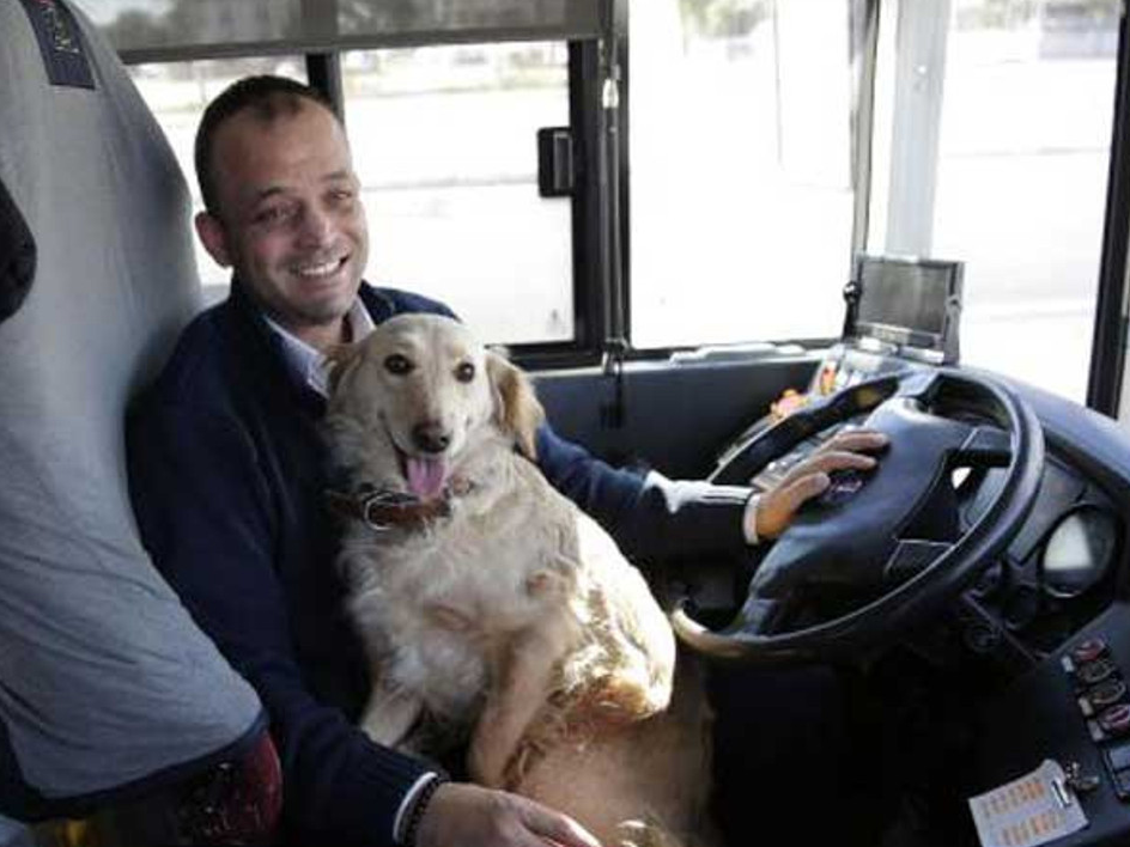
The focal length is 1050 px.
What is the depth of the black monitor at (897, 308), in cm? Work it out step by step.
Edge pixels: (850, 309), (962, 308)
True size ≈ 27.7 cm
Size in pixels = sqrt((962 - 850)^2 + (309 - 308)^2) = 112 px
Depth = focal length * true size / size in pixels = 1050 * 27.7 / 112 = 259.7 cm
